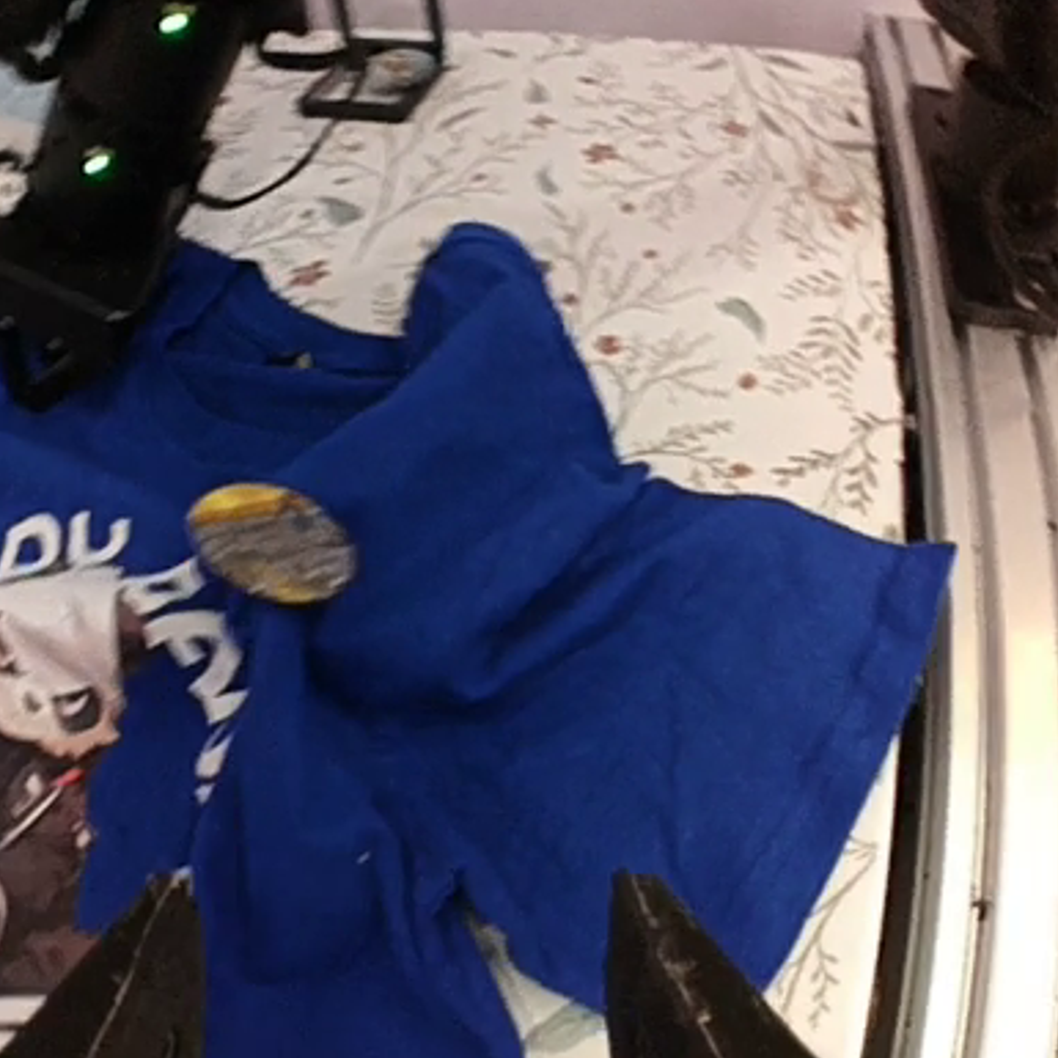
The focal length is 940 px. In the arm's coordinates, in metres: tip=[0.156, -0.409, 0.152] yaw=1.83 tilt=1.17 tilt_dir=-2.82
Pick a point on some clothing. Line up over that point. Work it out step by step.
Clothing: at (630, 625)
Going straight down, the gripper lands at: (490, 1032)
Offset right in the image ≈ 0.048 m
Offset up in the image ≈ 0.117 m
Image right, in the arm's axes = (cos(yaw), sin(yaw)) = (cos(1.83), sin(1.83)) = (-0.256, 0.967)
Image up, in the arm's axes = (-sin(yaw), cos(yaw)) = (-0.967, -0.256)
Move = offset right * image right + offset up * image up = 0.048 * (-0.256, 0.967) + 0.117 * (-0.967, -0.256) = (-0.125, 0.016) m
Goal = tip + move = (0.156, -0.409) + (-0.125, 0.016) = (0.031, -0.393) m
Length of the move = sqrt((-0.125)^2 + 0.016^2) = 0.126 m
Already lined up (within 0.02 m)? 0.126 >= 0.02, so no
